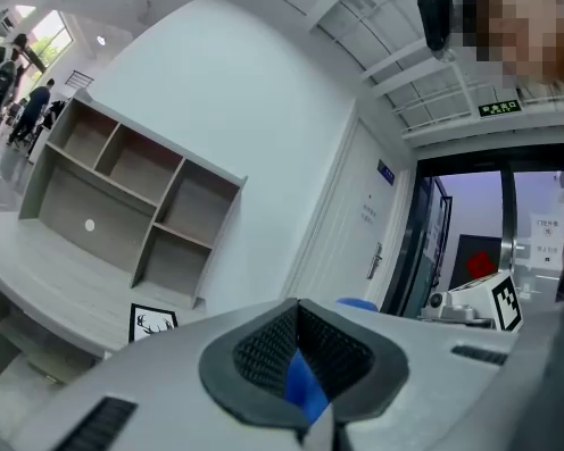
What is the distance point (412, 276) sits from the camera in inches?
60.37

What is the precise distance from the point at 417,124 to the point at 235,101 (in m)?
2.002

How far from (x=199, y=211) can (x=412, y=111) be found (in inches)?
88.25

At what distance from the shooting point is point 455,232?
2636 millimetres

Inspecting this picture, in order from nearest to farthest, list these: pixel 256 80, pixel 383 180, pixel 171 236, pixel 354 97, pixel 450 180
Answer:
1. pixel 171 236
2. pixel 256 80
3. pixel 354 97
4. pixel 383 180
5. pixel 450 180

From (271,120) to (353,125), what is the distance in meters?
0.691

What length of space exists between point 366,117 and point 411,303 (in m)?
2.019

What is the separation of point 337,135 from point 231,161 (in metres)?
0.763

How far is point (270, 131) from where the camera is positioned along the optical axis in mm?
873

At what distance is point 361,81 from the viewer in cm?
118.8

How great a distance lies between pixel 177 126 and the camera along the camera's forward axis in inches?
26.61

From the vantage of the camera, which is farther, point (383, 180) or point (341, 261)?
point (383, 180)

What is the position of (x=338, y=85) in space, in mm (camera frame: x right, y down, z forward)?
(422, -1103, 1067)

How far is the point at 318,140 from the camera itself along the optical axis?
1.015 m

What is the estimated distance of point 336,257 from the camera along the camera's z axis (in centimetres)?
118.5

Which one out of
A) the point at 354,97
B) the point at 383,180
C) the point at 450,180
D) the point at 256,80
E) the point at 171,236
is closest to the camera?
the point at 171,236

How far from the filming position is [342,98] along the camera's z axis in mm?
1091

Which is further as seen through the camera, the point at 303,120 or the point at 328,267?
the point at 328,267

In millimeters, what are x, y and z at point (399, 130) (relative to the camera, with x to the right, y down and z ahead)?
(1300, -1074, 1501)

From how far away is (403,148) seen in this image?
60.33 inches

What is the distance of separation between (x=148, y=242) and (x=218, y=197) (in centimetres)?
36.2

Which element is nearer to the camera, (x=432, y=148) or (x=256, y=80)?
(x=256, y=80)

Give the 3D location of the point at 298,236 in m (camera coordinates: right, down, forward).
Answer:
(0.096, 0.067, 1.001)
